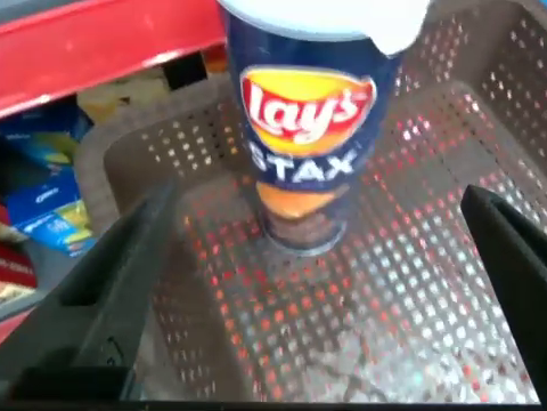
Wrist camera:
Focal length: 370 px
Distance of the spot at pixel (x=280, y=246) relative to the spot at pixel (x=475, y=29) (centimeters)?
23 cm.
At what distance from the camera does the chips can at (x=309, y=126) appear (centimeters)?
13 cm.
